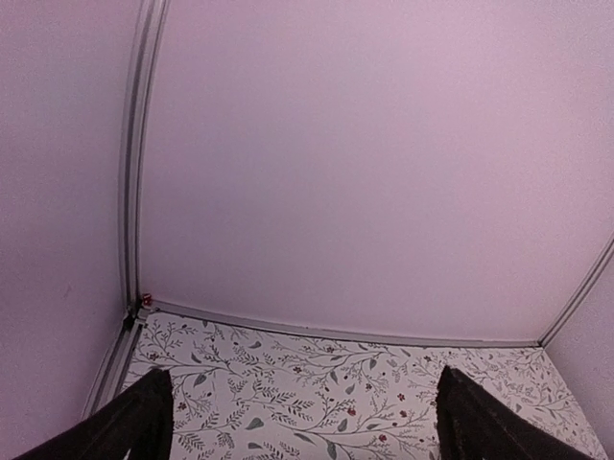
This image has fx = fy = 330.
**Need depth of pixel 110,281 from the camera. Report lengths in cm.**
50.4 cm

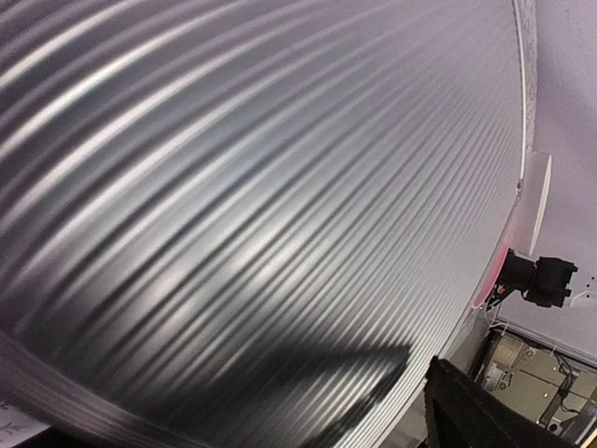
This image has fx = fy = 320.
**Need depth of pixel 568,188 from the camera. Report lengths in cm.**
54.9 cm

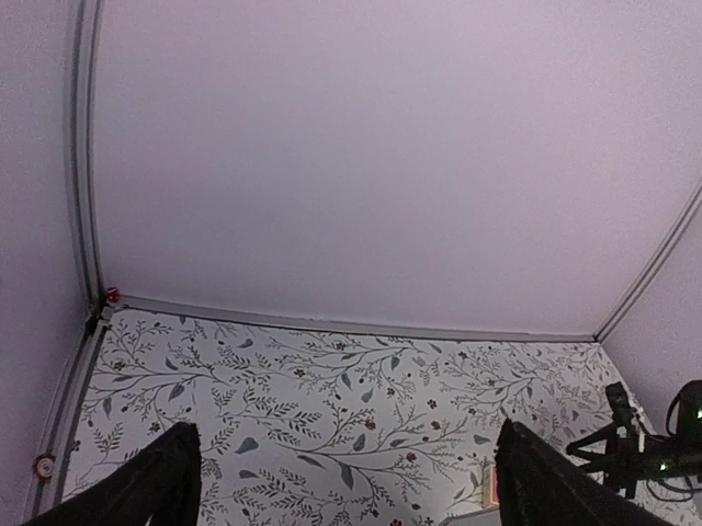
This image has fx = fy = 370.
**Need depth of pixel 494,426 from the camera. Report lengths in cm.**
53.7 cm

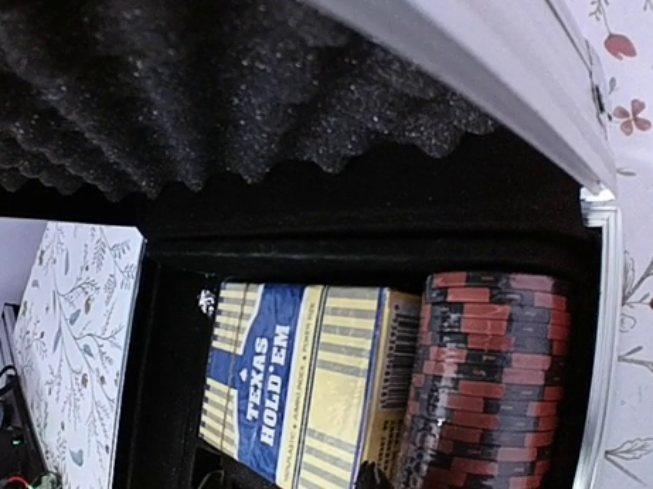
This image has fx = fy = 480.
**Need depth of pixel 138,139 from the camera. Report lengths in cm.**
11.9 cm

